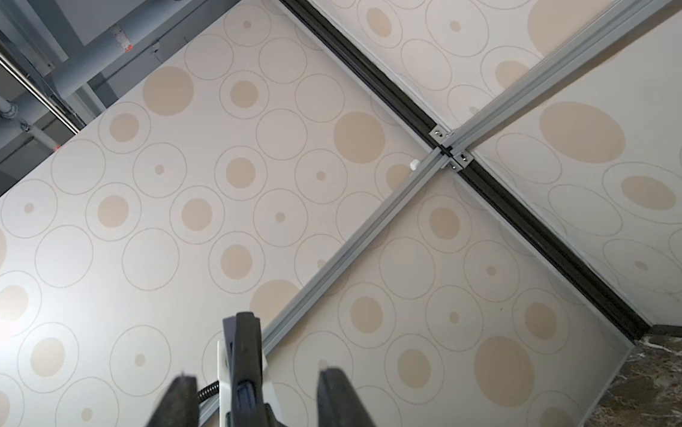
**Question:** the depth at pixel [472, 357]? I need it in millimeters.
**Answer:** 802 mm.

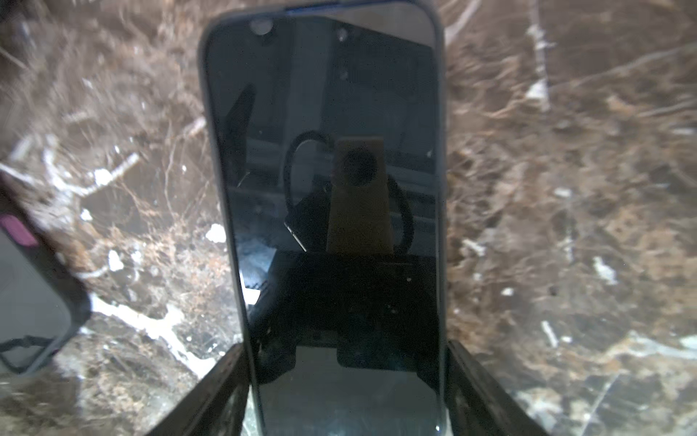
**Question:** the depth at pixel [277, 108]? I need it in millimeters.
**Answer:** 86 mm.

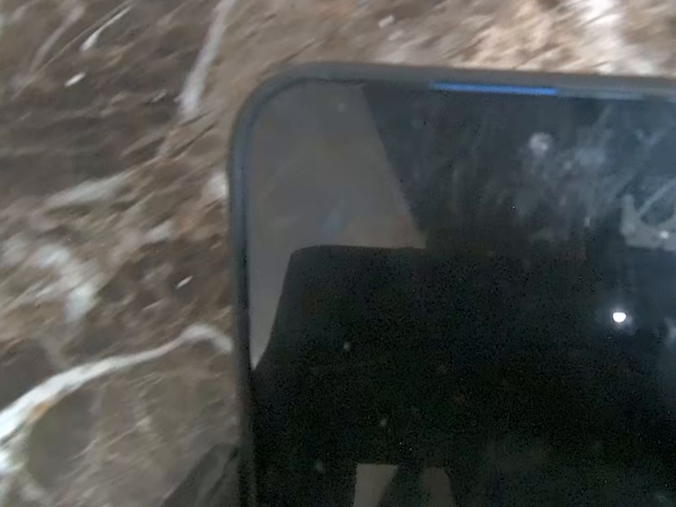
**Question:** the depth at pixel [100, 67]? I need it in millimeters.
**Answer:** 160 mm.

